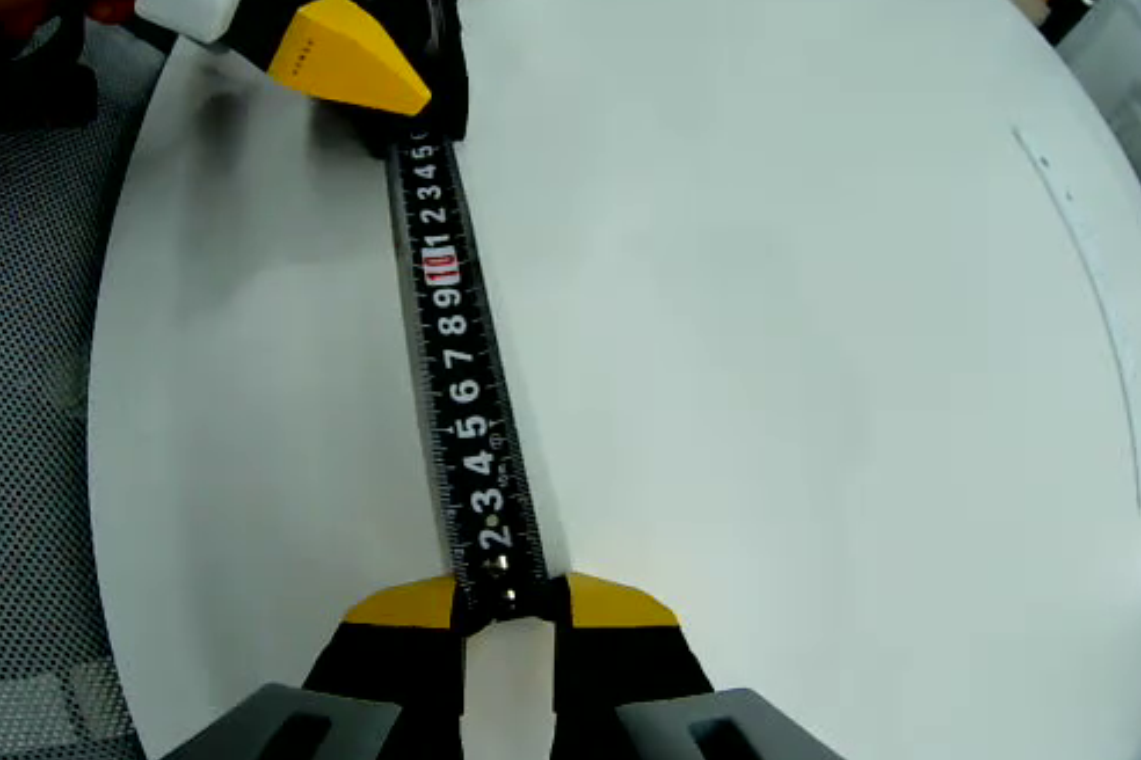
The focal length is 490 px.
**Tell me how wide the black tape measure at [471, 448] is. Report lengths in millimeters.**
22 millimeters.

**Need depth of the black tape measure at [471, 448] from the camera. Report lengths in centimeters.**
11.8 centimeters.

